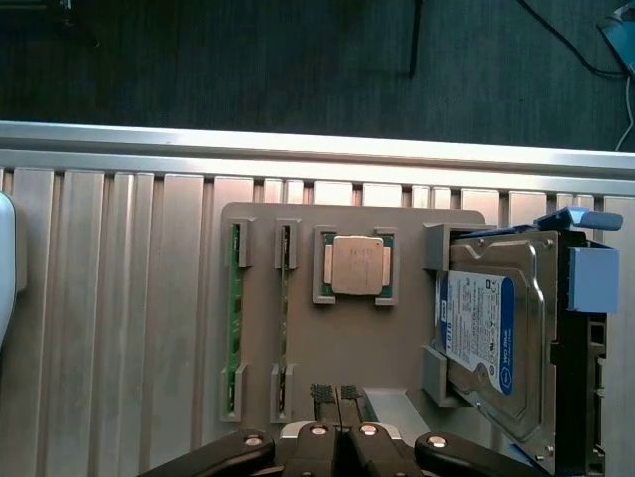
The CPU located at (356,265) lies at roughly 0.293 m from the camera.
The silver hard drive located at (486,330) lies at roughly 0.217 m from the camera.
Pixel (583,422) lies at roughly 0.159 m from the camera.
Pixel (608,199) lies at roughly 0.324 m from the camera.
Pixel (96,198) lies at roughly 0.311 m from the camera.
